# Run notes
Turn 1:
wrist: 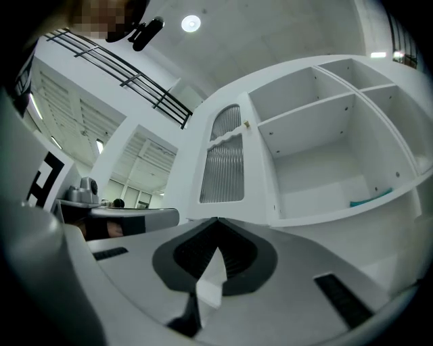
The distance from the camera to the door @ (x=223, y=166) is 35.8 centimeters.
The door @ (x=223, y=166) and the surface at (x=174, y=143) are 165.1 centimeters apart.
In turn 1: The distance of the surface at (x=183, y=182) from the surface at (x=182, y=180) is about 3.9 centimeters.
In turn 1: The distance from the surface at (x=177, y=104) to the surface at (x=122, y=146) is 190.8 centimeters.
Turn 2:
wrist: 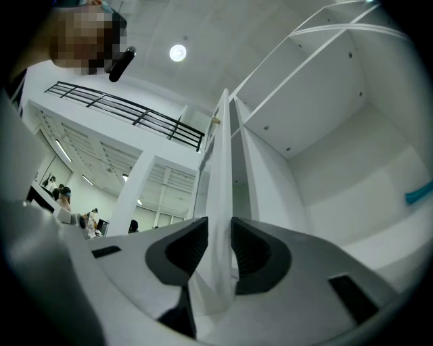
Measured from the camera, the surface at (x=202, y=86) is 341.8 centimeters away.
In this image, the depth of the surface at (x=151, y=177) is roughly 247.9 centimeters.
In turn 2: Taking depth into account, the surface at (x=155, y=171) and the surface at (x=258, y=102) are 250.1 centimeters apart.
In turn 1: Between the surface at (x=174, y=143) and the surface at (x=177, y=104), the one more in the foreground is the surface at (x=174, y=143).
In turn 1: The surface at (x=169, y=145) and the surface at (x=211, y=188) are 165.3 centimeters apart.
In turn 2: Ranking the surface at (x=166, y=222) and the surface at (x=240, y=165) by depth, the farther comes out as the surface at (x=166, y=222).
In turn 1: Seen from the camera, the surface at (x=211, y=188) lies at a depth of 35.1 centimeters.
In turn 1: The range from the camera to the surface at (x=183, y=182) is 110.4 centimeters.
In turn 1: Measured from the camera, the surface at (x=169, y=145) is 169.5 centimeters away.
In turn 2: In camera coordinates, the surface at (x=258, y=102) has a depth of 44.8 centimeters.
